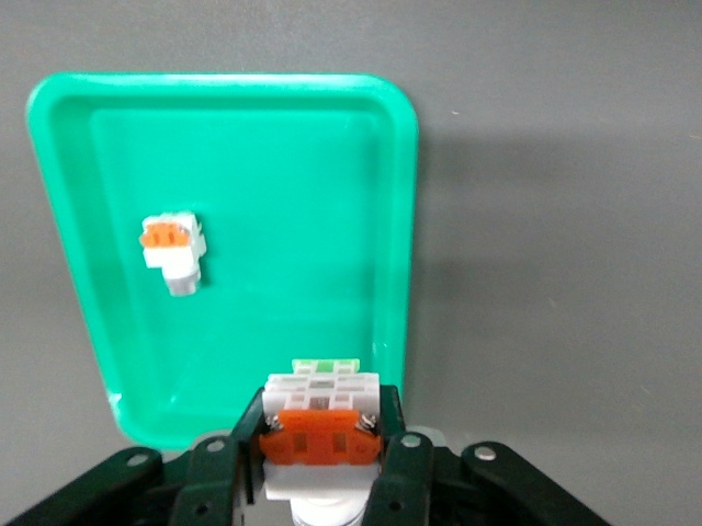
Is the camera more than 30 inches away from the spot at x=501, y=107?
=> nope
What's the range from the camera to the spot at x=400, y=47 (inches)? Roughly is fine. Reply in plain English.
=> Maybe 11 inches.
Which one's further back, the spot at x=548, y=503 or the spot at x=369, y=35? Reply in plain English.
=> The farther one is the spot at x=369, y=35.
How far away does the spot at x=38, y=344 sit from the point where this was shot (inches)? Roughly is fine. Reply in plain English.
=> About 16 inches.
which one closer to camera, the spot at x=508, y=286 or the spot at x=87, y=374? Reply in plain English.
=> I'd say the spot at x=508, y=286.
